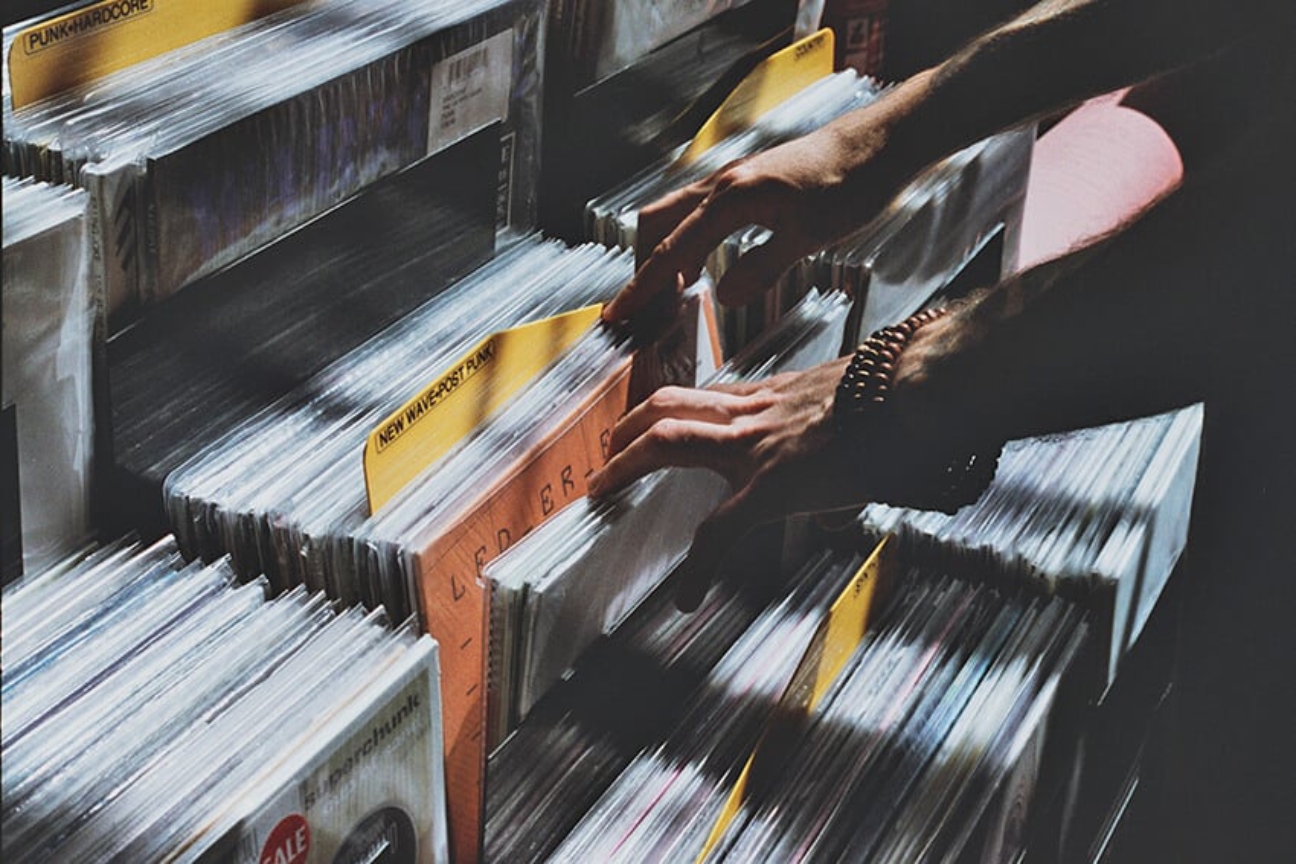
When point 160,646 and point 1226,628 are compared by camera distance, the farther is point 1226,628.
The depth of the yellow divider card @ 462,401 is 1.46 metres.
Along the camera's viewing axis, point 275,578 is 1.43 metres out.
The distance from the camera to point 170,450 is 1.41 metres.
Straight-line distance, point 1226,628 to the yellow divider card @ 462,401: 0.95 metres.
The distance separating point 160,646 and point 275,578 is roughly 0.10 metres.
